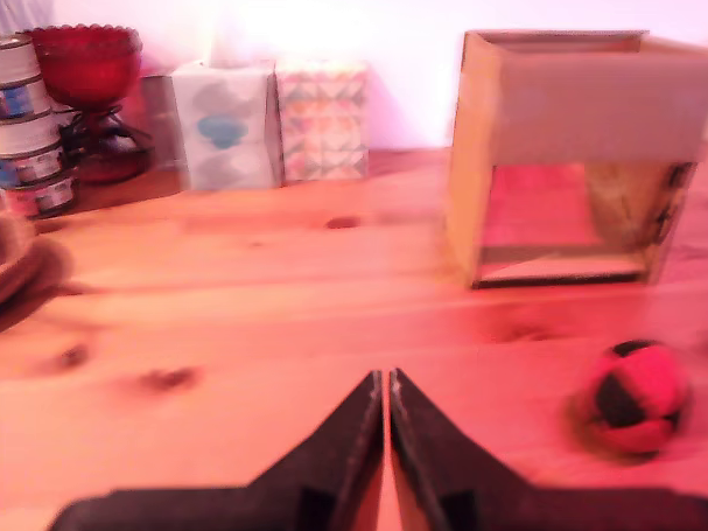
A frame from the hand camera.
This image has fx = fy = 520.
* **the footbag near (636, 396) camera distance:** 27.1 cm
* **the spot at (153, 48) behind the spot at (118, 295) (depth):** 23.5 cm
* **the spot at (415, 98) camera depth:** 71.2 cm
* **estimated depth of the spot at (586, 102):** 35.1 cm
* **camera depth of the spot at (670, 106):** 35.4 cm
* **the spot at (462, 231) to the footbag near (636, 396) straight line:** 20.3 cm
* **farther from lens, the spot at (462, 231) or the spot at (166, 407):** the spot at (462, 231)
